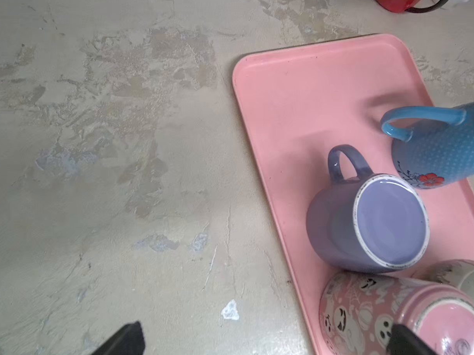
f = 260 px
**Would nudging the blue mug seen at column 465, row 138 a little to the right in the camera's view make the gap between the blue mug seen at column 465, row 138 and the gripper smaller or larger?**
larger

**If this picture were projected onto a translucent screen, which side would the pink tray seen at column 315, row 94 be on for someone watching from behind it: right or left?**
left

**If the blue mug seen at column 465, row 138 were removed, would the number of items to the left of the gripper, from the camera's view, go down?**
no

